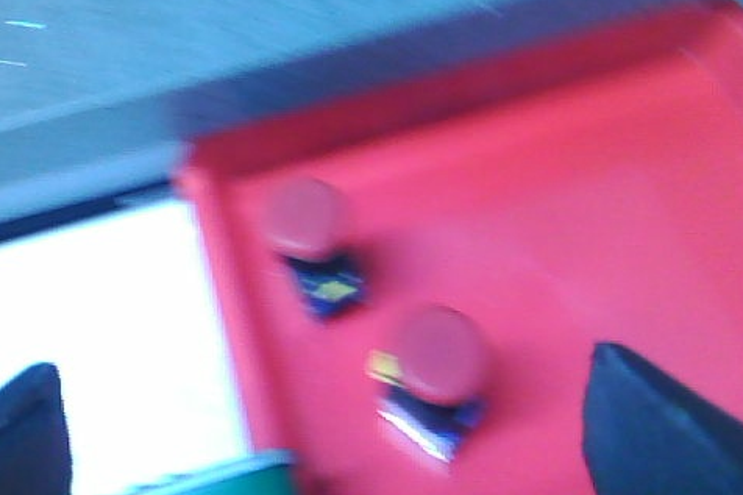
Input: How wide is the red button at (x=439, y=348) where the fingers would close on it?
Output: 1.3 inches
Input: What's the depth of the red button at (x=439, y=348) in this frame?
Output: 11.5 inches
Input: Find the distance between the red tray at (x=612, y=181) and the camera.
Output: 16.2 inches
